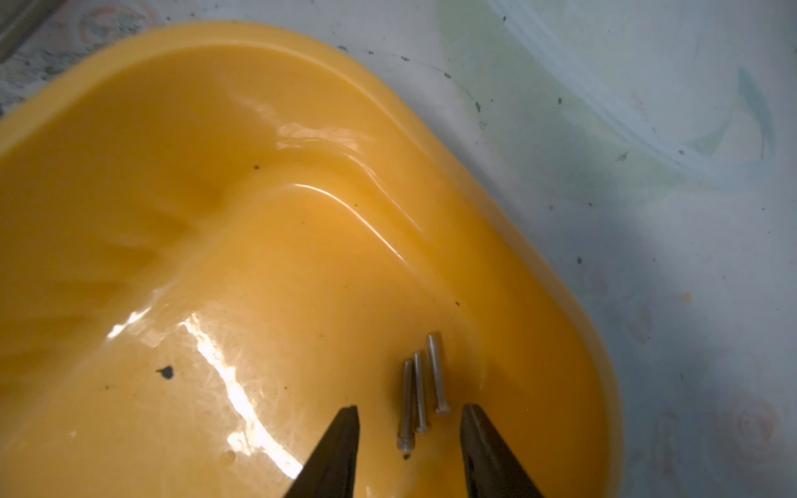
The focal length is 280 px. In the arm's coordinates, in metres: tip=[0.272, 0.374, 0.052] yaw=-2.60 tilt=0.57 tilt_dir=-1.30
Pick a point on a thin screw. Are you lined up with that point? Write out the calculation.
Thin screw: at (433, 339)
Where the gripper would land: (392, 384)
Gap right in the picture ≈ 0.019 m
Gap up in the picture ≈ 0.019 m
Picture right, in the arm's axes = (cos(yaw), sin(yaw)) = (cos(-2.60), sin(-2.60)) = (-0.857, -0.516)
Picture up, in the arm's axes = (-sin(yaw), cos(yaw)) = (0.516, -0.857)
Move = gap right · picture right + gap up · picture up = 0.019 · (-0.857, -0.516) + 0.019 · (0.516, -0.857) = (-0.006, -0.026) m
Target = tip + move = (0.272, 0.374) + (-0.006, -0.026) = (0.266, 0.348) m
Length of the move = √((-0.006)² + (-0.026)²) = 0.027 m
Lined up (within 0.02 m)? 0.027 ≥ 0.02, so no
